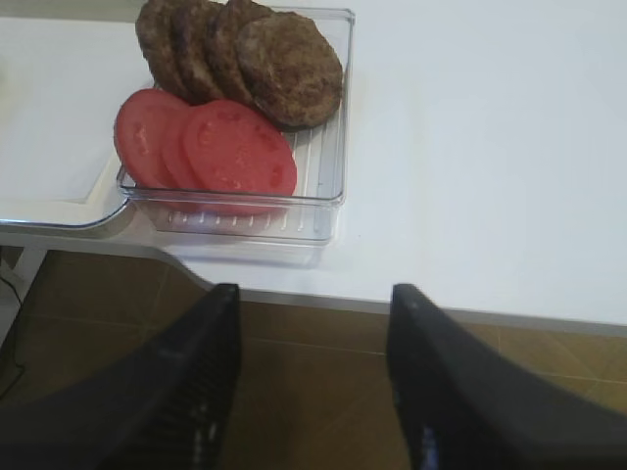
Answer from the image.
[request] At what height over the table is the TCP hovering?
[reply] 15cm
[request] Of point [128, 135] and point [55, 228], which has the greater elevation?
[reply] point [128, 135]
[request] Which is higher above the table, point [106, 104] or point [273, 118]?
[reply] point [273, 118]
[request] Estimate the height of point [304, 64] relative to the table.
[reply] 4cm
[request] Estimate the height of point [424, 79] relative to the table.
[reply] 0cm
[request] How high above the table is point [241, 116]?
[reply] 4cm
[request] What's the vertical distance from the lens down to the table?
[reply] 27cm
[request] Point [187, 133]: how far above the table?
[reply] 5cm
